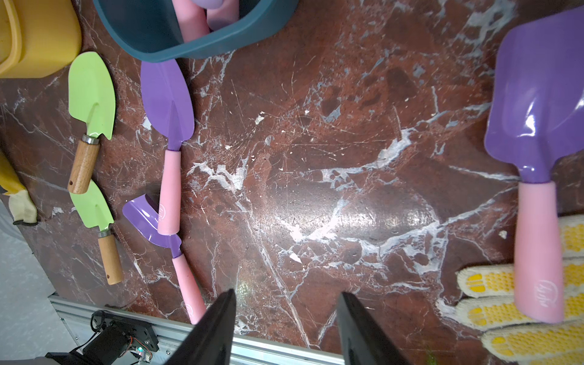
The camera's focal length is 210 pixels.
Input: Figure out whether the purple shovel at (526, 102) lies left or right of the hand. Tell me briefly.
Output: Right, judging by the image.
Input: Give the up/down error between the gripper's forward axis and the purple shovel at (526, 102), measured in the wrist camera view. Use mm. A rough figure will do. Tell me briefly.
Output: Looks like 72 millimeters up.
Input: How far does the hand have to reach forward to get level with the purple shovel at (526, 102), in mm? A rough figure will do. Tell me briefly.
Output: The purple shovel at (526, 102): 86 millimeters.
